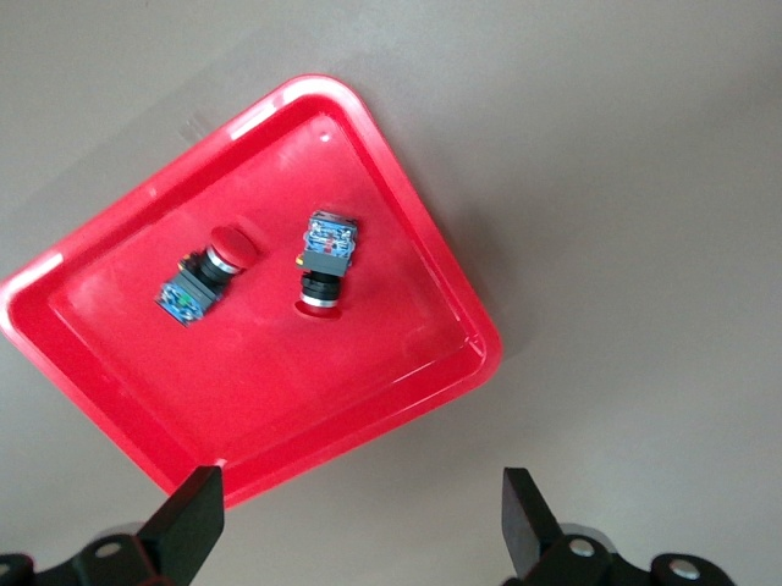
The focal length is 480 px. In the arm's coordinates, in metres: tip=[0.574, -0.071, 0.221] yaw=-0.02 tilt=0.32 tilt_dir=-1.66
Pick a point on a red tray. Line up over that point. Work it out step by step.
Red tray: pixel (264, 390)
Spot straight below the gripper: (387, 263)
Error right in the picture ≈ -0.111 m
Error up in the picture ≈ -0.115 m
Picture right, in the arm's axes = (cos(yaw), sin(yaw)) = (cos(-0.02), sin(-0.02)) = (1.000, -0.020)
Picture up, in the arm's axes = (-sin(yaw), cos(yaw)) = (0.020, 1.000)
Move = error right · picture right + error up · picture up = -0.111 · (1.000, -0.020) + (-0.115) · (0.020, 1.000) = (-0.113, -0.113) m
New position = tip + move = (0.574, -0.071) + (-0.113, -0.113) = (0.461, -0.184) m
Distance to move = √((-0.113)² + (-0.113)²) = 0.160 m
Lined up to begin with (within 0.02 m)? 0.160 ≥ 0.02, so no
